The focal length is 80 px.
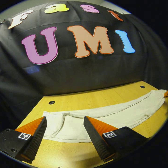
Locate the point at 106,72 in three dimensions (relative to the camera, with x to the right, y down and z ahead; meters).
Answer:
(0.188, -0.106, 0.583)

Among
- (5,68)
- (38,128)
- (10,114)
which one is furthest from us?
(10,114)

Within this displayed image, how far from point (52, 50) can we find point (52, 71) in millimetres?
181

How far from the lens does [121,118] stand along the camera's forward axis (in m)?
0.275

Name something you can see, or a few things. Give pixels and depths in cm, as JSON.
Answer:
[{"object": "tabletop", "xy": [79, 101], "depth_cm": 49.8}]

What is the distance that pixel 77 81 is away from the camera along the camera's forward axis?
0.583 metres

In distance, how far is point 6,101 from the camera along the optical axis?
16.75 inches

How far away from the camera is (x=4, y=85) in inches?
15.24

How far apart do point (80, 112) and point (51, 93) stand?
0.352 meters

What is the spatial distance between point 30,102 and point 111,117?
0.683 meters

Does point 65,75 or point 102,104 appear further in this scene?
point 65,75

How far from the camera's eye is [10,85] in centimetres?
42.7

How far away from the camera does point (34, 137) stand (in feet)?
0.174

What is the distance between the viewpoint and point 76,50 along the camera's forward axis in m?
0.471

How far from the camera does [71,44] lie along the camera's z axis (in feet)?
1.455

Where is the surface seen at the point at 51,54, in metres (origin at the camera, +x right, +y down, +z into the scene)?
(-0.211, -0.234, 0.448)

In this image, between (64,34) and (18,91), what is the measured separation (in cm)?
67.2

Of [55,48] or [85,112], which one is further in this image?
[55,48]
